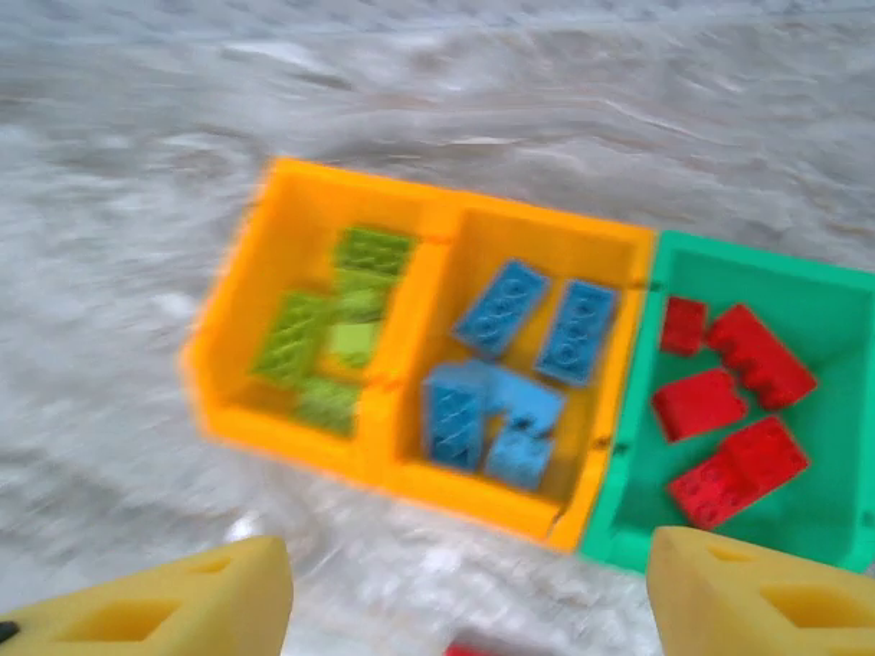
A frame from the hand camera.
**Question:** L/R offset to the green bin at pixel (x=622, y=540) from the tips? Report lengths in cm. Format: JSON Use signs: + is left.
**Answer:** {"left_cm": -8.3}

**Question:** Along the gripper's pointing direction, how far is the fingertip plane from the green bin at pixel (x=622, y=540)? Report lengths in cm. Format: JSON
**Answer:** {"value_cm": 15.1}

